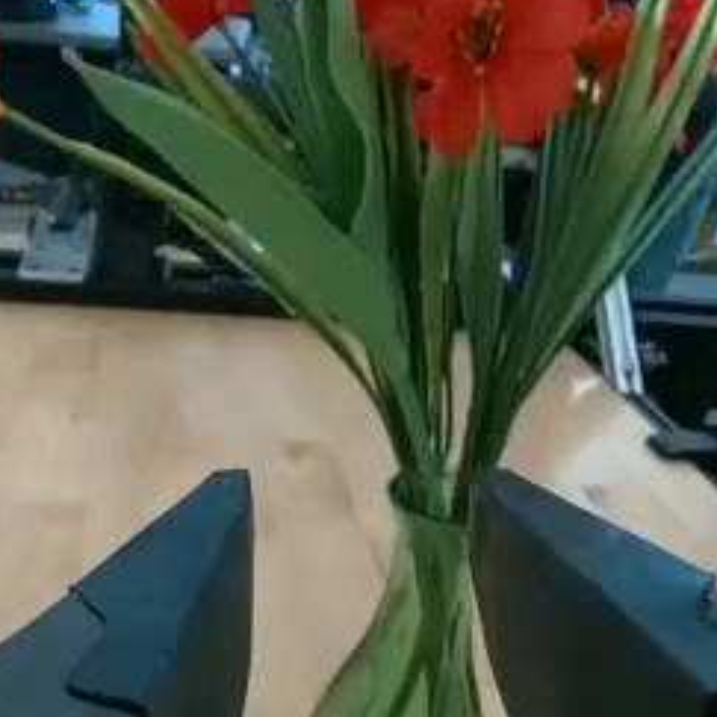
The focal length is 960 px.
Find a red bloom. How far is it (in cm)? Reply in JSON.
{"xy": [503, 19], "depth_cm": 17.8}
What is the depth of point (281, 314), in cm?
78.3
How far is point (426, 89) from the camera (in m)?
0.191
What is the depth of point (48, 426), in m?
0.561
